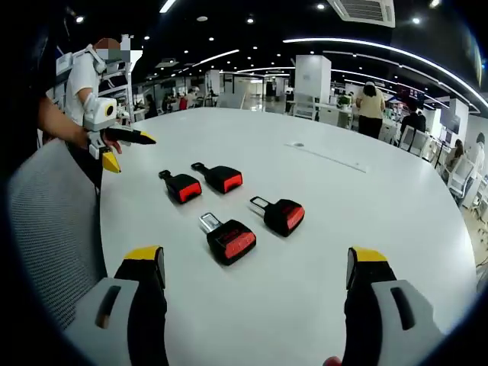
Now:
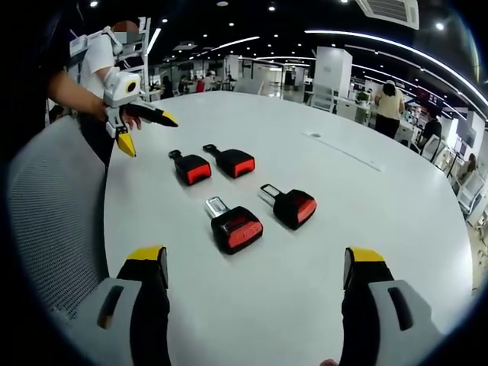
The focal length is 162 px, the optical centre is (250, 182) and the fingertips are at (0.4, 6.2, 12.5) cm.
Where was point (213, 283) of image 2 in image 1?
[213, 293]
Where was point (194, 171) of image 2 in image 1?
[185, 189]
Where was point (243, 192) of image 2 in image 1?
[234, 206]
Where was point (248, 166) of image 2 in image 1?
[237, 181]
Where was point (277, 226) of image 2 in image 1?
[269, 235]
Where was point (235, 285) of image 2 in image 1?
[235, 293]
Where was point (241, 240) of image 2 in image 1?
[237, 251]
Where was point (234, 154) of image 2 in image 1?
[222, 170]
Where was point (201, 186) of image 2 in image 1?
[193, 203]
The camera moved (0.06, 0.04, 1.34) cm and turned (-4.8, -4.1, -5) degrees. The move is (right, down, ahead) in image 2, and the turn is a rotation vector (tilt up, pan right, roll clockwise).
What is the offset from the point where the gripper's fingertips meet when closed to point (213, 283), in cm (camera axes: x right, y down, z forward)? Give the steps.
Same point in image 1: (213, 293)
Lens distortion: too large to triangulate
Depth by eye ≈ 14.8 cm
Right of the camera ≈ -4.0 cm
Down from the camera ≈ 11.0 cm
From the fingertips = (right, down, depth) - fingertips = (-4.0, 11.0, 14.8) - (0.4, 6.2, 12.5) = (-4.4, 4.8, 2.3) cm
Between the fingers? no
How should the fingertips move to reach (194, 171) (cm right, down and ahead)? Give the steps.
Same point in image 1: (185, 189)
Lens distortion: small
Without the rotation = (185, 189) rotated by (4.8, 4.1, 5) degrees = (198, 170)
Parallax in x = 198 - 194 = 4 px, too small to triangulate
Depth by eye ≈ 26.8 cm
Right of the camera ≈ -9.7 cm
Down from the camera ≈ -1.9 cm
From the fingertips = (right, down, depth) - fingertips = (-9.7, -1.9, 26.8) - (0.4, 6.2, 12.5) = (-10.1, -8.1, 14.3) cm
Between the fingers? no
